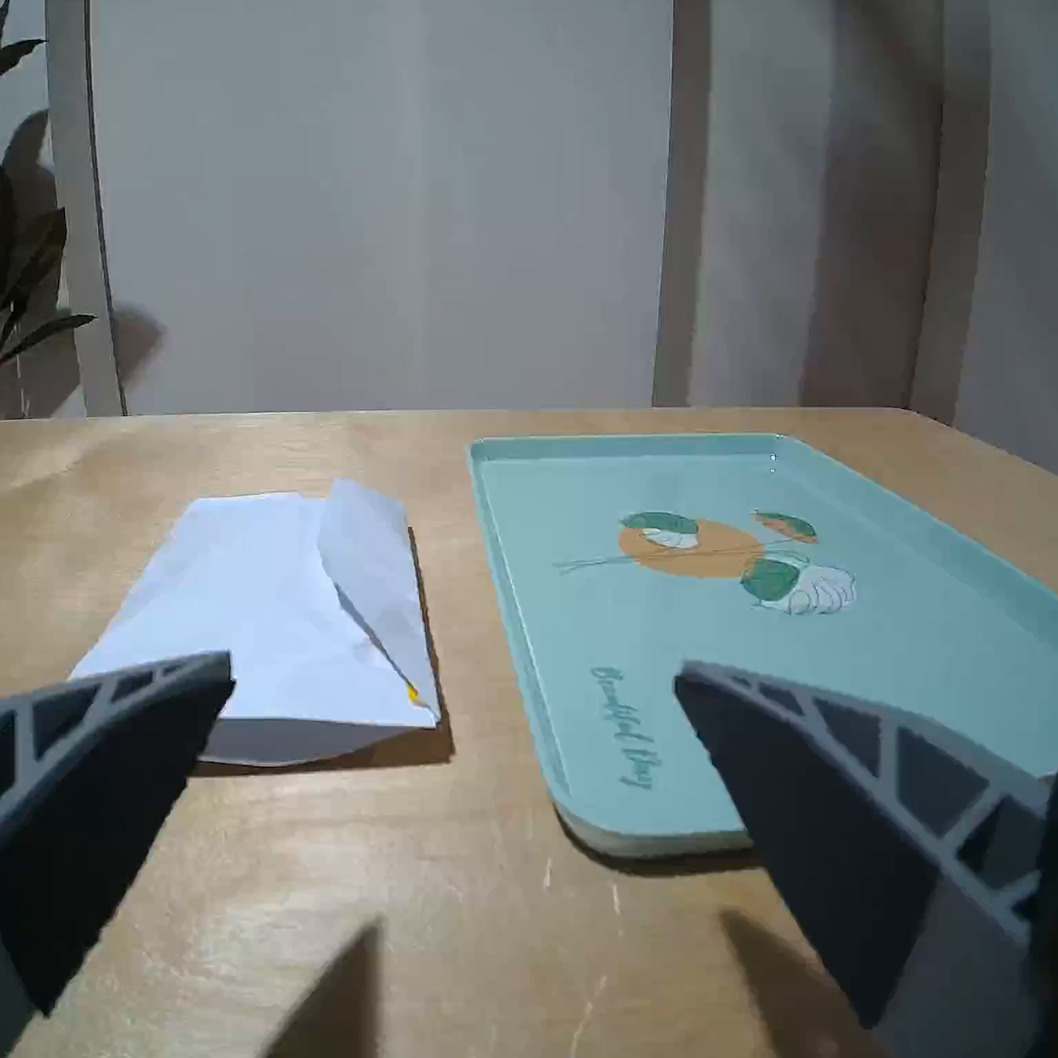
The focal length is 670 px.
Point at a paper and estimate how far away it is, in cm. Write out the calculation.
Position in the image: (300, 584)
Edges: (83, 659), (418, 601)
Apparent span = sqrt((418 - 83)^2 + (659 - 601)^2) = 340 px
Physical span: about 12.1 cm
Distance = focal length * physical span / apparent span = 670 * 12.1 / 340 = 23.8 cm
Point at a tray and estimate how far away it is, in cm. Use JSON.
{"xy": [644, 555], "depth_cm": 32.9}
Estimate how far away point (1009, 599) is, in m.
0.271
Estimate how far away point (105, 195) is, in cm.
150.9
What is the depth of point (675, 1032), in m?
0.124
